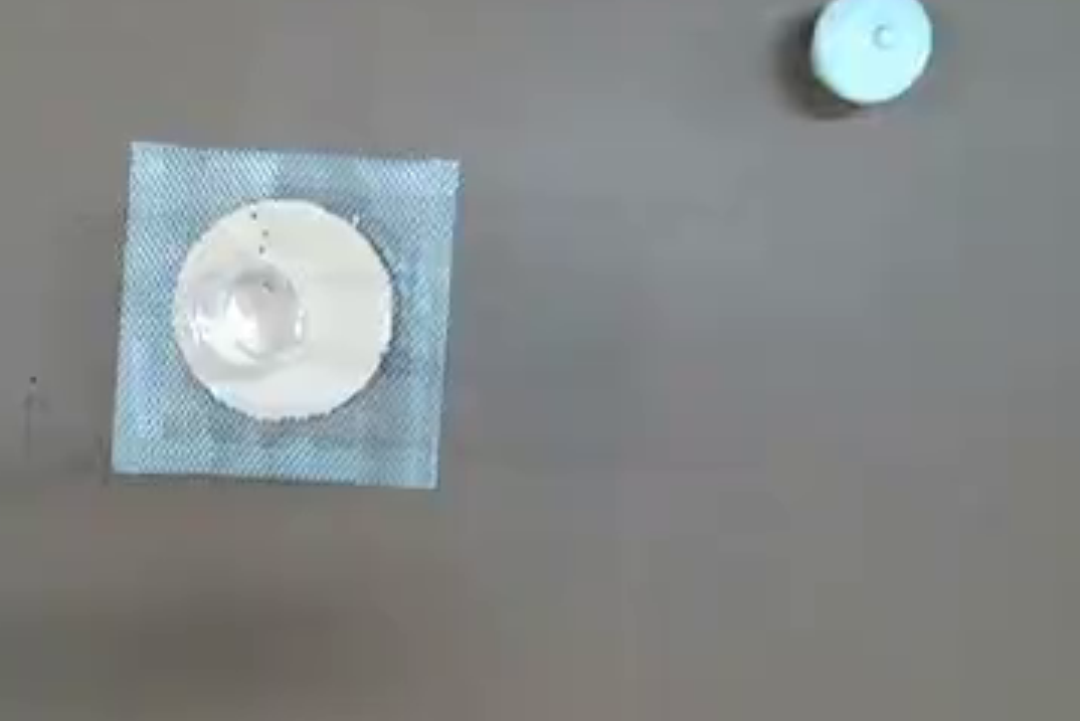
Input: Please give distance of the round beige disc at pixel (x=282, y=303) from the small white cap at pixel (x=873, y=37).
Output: 0.297 m.
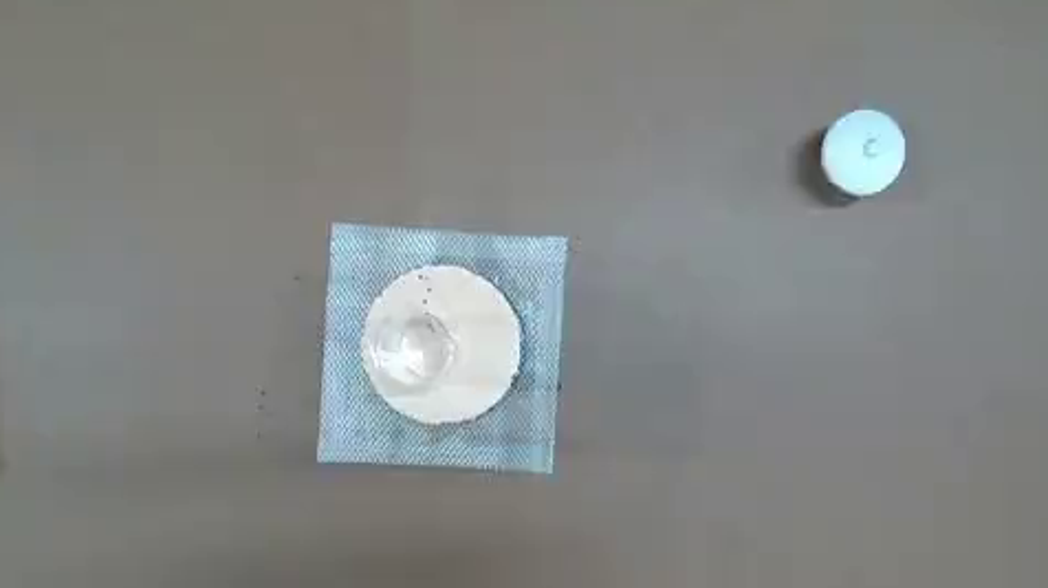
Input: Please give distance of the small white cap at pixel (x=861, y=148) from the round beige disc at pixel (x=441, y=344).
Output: 0.297 m.
